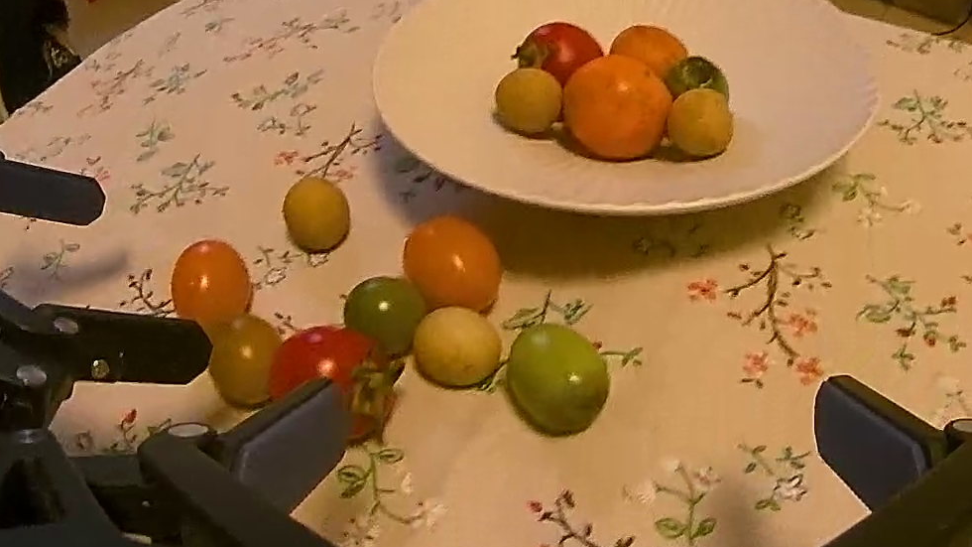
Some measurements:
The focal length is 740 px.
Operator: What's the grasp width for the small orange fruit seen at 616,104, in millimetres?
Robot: 41 millimetres
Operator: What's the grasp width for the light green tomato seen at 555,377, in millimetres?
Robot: 32 millimetres
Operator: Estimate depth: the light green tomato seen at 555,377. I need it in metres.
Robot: 0.204 metres
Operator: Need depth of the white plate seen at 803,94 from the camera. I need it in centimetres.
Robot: 30.0 centimetres
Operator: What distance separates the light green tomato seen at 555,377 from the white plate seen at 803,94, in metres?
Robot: 0.170 metres
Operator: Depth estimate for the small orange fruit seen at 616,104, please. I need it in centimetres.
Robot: 28.0 centimetres
